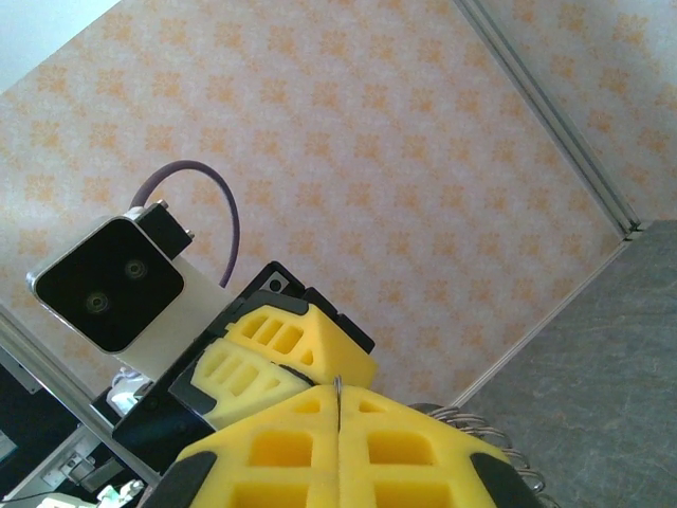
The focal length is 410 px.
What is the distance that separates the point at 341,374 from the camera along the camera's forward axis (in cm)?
12.2

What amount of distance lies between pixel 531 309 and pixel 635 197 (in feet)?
0.98

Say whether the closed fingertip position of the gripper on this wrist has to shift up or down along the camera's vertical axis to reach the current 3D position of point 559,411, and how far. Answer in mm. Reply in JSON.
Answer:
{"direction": "down", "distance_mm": 195}

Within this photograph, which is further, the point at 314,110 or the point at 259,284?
the point at 314,110

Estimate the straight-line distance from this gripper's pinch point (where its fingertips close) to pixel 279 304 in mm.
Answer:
68

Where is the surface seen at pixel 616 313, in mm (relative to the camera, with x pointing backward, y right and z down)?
(-662, 442, 102)

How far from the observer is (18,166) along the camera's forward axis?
0.70 m

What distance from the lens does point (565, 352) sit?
67.1cm

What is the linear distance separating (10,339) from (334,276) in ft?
1.86

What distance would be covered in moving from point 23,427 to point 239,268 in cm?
70.1

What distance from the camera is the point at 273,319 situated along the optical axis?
0.15m

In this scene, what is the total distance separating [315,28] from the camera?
0.76 m

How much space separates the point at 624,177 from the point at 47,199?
1.07m

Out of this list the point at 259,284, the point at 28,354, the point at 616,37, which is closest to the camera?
the point at 259,284

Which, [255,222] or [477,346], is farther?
[477,346]

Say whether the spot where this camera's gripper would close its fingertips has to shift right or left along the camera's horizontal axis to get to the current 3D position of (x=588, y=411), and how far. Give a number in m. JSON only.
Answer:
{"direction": "right", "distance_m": 0.331}

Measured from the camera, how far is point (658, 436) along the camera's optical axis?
46.7 cm

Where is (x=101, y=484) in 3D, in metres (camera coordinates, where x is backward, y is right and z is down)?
(-0.940, -0.555, 0.536)

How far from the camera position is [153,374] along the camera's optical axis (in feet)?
0.56

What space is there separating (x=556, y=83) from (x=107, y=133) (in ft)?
2.72

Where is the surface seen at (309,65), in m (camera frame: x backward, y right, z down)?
(-0.761, -0.062, -0.342)

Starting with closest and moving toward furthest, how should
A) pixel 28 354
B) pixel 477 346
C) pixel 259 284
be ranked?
pixel 259 284, pixel 28 354, pixel 477 346

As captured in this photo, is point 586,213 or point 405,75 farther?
point 586,213

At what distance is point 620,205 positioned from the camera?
2.773 ft

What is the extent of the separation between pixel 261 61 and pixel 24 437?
39.49 inches

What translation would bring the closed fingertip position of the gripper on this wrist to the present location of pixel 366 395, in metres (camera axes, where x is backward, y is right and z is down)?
(0.009, 0.004, -0.006)

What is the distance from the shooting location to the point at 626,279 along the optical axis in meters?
0.71
